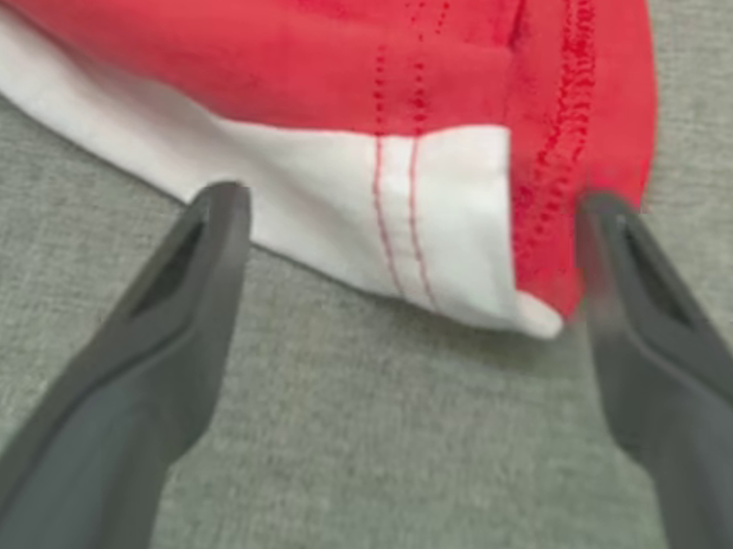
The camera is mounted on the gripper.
What's the distance from my viewpoint to the surface at (x=263, y=165)? [cm] Just the number. 12.4
Camera-to-surface at (x=184, y=184) range? [cm] Just the number. 13.6
Does the surface at (x=631, y=95) fall at a range of less than 6 centimetres from the camera? no
Estimate the real-world distance between the surface at (x=727, y=133) and the surface at (x=631, y=95). [cm] Just the number. 1.7
So how far away from us is the surface at (x=499, y=448) in this picture? [cm] Just the number. 11.3
